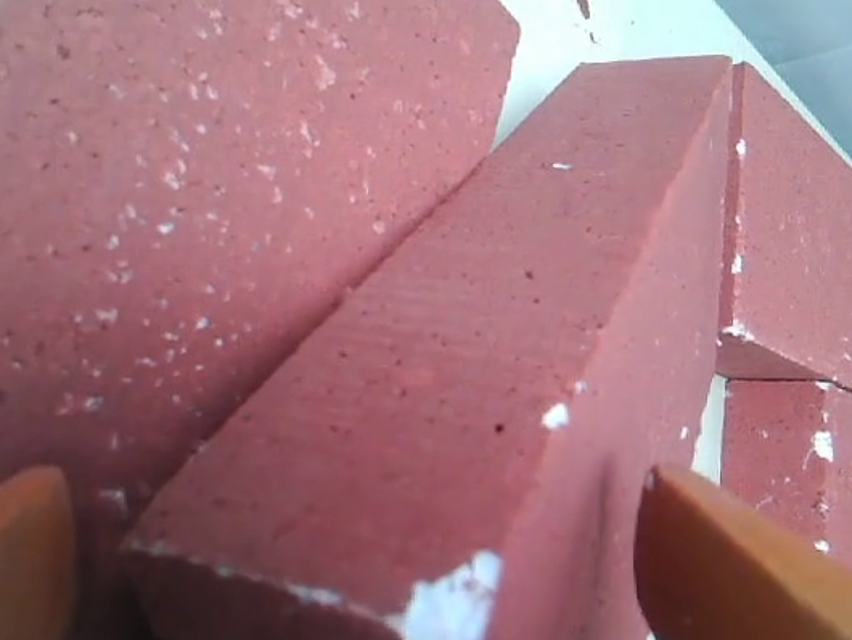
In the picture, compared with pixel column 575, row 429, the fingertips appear lower.
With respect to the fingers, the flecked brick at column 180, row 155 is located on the left.
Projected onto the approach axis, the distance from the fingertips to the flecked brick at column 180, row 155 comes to 5 centimeters.
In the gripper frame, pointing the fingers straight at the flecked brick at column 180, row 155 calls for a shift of 3 centimeters left and 5 centimeters up.
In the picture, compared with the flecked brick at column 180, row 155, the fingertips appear lower.
